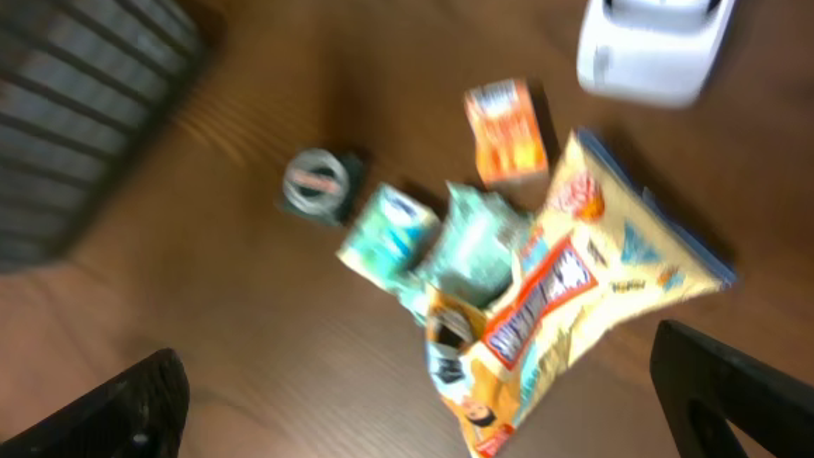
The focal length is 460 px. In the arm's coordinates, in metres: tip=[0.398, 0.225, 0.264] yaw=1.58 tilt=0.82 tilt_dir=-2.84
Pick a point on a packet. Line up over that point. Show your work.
Packet: at (397, 222)
Where the gripper would land: (503, 374)
Offset right in the picture: about -0.079 m
Offset up in the picture: about 0.114 m
Picture right, in the arm's axes = (cos(yaw), sin(yaw)) = (cos(1.58), sin(1.58)) = (-0.009, 1.000)
Picture up, in the arm's axes = (-sin(yaw), cos(yaw)) = (-1.000, -0.009)
Move = offset right * picture right + offset up * picture up = -0.079 * (-0.009, 1.000) + 0.114 * (-1.000, -0.009) = (-0.113, -0.080) m
Goal = tip + move = (0.398, 0.225) + (-0.113, -0.080) = (0.285, 0.145) m
Length of the move = sqrt((-0.113)^2 + (-0.080)^2) = 0.138 m
Lined up before moving (within 0.02 m)? 0.138 >= 0.02, so no
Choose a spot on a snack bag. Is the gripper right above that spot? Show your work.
Snack bag: at (609, 264)
Where the gripper would land: (503, 374)
Offset right in the picture: about 0.069 m
Offset up in the picture: about 0.063 m
Picture right, in the arm's axes = (cos(yaw), sin(yaw)) = (cos(1.58), sin(1.58)) = (-0.009, 1.000)
Picture up, in the arm's axes = (-sin(yaw), cos(yaw)) = (-1.000, -0.009)
Move = offset right * picture right + offset up * picture up = 0.069 * (-0.009, 1.000) + 0.063 * (-1.000, -0.009) = (-0.064, 0.068) m
Goal = tip + move = (0.398, 0.225) + (-0.064, 0.068) = (0.334, 0.293) m
Length of the move = sqrt((-0.064)^2 + 0.068^2) = 0.093 m
Lined up (within 0.02 m)? 0.093 >= 0.02, so no
